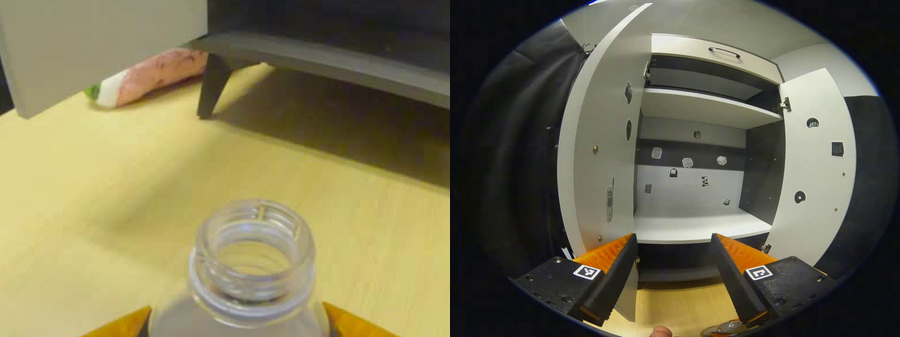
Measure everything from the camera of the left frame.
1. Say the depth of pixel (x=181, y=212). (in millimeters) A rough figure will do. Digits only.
371
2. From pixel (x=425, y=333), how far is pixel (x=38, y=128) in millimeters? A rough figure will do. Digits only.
549
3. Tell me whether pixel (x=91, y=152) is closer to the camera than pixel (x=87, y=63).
no
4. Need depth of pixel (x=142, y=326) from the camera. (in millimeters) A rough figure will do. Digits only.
129
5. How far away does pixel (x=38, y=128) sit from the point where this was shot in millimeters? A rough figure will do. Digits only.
499
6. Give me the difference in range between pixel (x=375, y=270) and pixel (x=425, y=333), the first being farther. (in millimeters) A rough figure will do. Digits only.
58
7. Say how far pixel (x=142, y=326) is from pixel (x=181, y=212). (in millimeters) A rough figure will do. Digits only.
243
